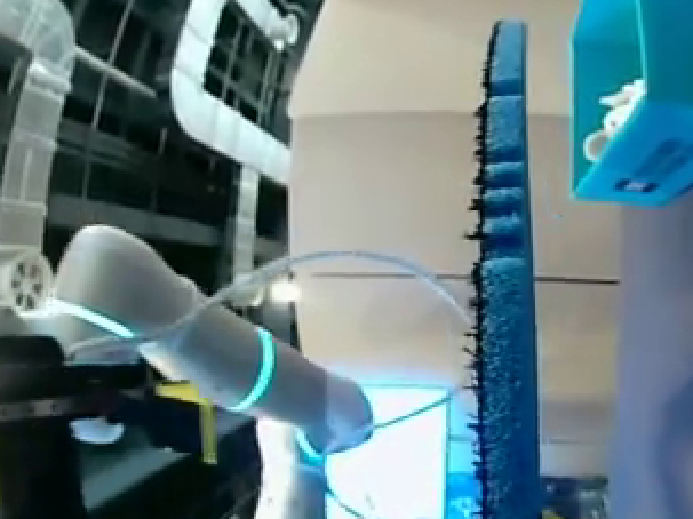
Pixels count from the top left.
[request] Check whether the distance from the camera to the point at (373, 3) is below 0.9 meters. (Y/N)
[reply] N
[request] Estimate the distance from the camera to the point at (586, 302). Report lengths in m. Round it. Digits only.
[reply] 1.8
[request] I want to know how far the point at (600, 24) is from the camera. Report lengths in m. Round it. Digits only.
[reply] 0.6
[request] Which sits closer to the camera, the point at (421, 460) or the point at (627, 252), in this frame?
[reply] point at (627, 252)
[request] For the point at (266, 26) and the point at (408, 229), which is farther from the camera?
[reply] point at (266, 26)
